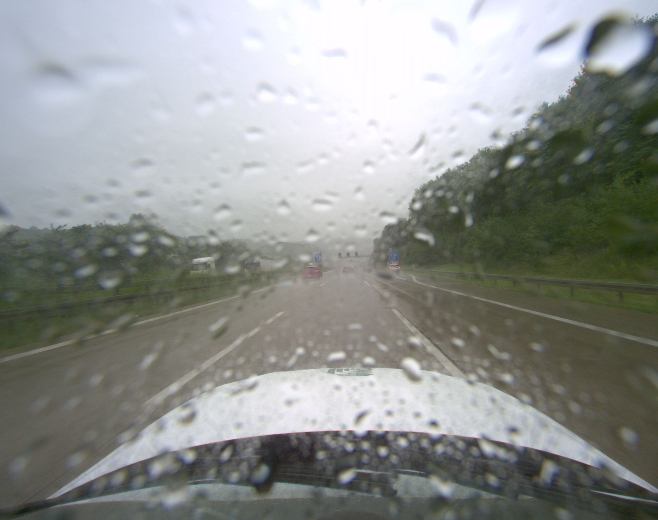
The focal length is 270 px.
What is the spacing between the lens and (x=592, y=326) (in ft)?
18.9

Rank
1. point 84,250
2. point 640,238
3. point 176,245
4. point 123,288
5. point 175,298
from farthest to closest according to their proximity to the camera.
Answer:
point 176,245, point 84,250, point 640,238, point 175,298, point 123,288

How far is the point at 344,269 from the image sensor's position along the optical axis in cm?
4622

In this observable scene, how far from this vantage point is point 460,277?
75.6 feet

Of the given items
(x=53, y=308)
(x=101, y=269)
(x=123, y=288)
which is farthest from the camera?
(x=101, y=269)

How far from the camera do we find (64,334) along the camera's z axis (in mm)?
7027

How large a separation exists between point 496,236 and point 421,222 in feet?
144

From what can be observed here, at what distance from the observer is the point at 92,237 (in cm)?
3513

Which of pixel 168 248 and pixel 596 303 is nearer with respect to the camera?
pixel 596 303

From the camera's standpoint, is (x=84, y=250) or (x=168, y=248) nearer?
(x=84, y=250)

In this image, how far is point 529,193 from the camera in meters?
28.6

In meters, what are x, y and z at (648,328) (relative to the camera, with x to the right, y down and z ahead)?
(6.90, 1.46, 5.43)

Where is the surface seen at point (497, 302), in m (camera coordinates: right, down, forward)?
(6.27, 1.56, 9.73)

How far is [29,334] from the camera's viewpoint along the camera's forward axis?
21.3 ft

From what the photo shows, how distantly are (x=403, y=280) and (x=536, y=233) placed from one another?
55298mm

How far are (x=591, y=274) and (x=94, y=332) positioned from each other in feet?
75.1

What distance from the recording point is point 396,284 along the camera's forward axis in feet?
248

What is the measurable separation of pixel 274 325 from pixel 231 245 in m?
73.1

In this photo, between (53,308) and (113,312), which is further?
(113,312)

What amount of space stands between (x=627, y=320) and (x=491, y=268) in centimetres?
2165

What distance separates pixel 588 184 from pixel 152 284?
3100cm

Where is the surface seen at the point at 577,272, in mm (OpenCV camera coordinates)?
(15771, 818, 16304)

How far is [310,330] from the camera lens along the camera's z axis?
21.2ft
